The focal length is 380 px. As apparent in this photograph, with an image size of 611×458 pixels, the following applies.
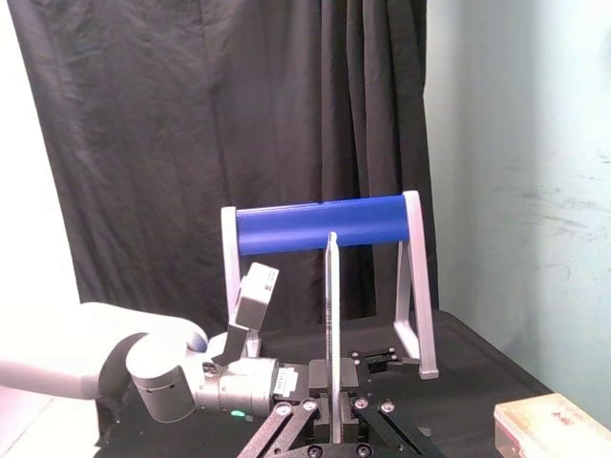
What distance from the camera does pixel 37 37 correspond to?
1289 millimetres

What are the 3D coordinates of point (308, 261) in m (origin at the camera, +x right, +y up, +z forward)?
(-0.001, -0.083, 1.168)

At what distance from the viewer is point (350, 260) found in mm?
1096

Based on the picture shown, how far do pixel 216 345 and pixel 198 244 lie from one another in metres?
1.006

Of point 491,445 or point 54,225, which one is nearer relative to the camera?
point 491,445

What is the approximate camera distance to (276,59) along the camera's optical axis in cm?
115.3

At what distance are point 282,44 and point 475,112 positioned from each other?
0.606 m

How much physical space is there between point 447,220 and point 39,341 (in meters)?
1.186

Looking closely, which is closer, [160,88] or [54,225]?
[160,88]

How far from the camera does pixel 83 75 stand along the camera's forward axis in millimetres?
1287

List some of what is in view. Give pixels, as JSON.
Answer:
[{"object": "rod", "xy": [330, 315]}]

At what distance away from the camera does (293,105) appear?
115.6cm

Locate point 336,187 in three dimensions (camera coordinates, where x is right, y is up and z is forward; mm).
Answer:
(78, 136, 1072)

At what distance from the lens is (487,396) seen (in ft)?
1.678

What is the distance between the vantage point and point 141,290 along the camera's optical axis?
4.585 ft

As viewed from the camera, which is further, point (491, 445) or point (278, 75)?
point (278, 75)

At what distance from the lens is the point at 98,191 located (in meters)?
1.355

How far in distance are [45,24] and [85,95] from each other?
10.56 inches
